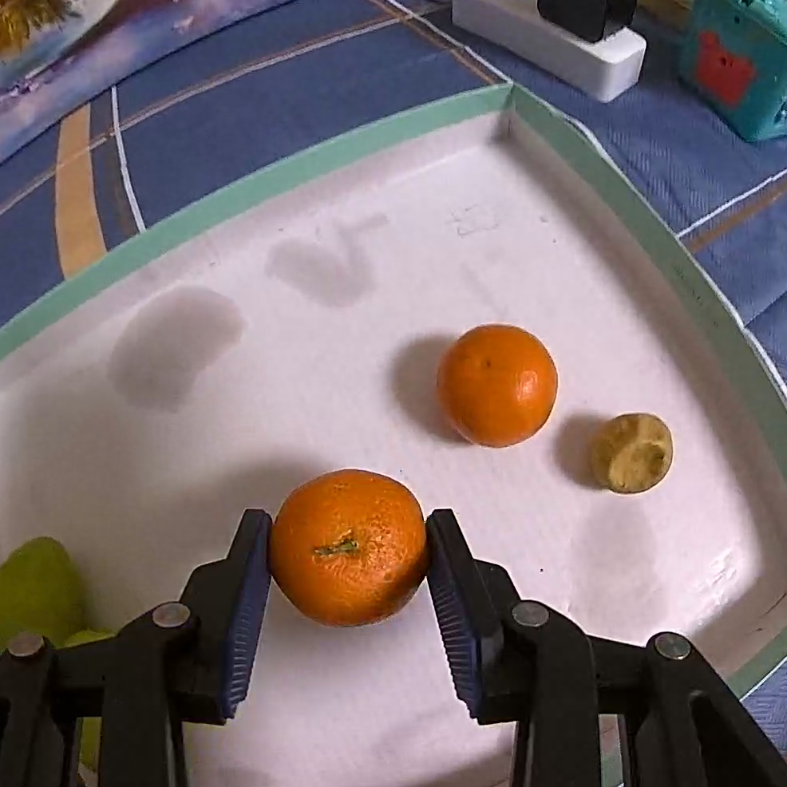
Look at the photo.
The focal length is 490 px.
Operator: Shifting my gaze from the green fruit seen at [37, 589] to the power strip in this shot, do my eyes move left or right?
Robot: right
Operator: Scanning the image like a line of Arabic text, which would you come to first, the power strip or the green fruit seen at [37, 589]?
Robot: the power strip
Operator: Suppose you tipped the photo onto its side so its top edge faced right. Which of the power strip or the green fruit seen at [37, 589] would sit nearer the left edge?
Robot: the green fruit
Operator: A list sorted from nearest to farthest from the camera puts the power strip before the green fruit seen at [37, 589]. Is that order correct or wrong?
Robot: wrong
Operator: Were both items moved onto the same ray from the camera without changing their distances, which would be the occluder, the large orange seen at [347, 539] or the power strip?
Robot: the large orange
